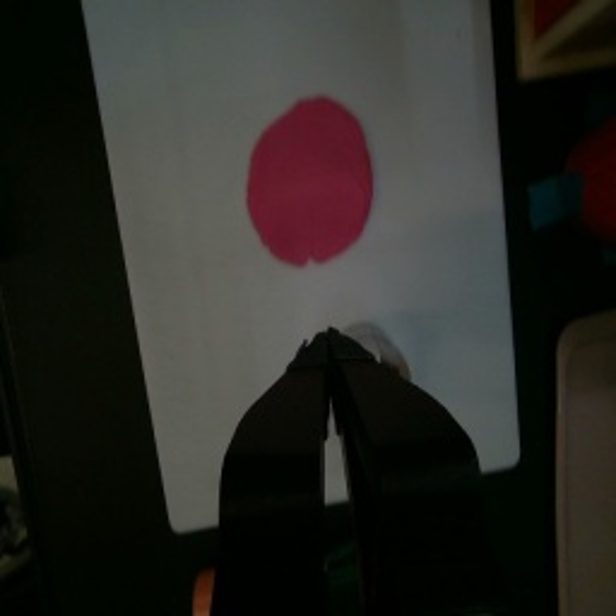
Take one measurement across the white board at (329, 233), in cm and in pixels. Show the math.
Real size ≈ 26.4 cm
Edges: (128, 267), (501, 205)
Size in pixels = sqrt((501 - 128)^2 + (267 - 205)^2) = 378 px
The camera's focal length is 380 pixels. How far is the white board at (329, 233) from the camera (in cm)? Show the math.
Distance = focal length * real size / size in pixels = 380 * 26.4 / 378 = 26.5 cm
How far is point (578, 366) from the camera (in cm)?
27.0
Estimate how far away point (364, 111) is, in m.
0.257
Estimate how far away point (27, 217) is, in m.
0.262
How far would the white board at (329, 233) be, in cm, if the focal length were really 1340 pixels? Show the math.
Distance = focal length * real size / size in pixels = 1340 * 26.4 / 378 = 93.6 cm
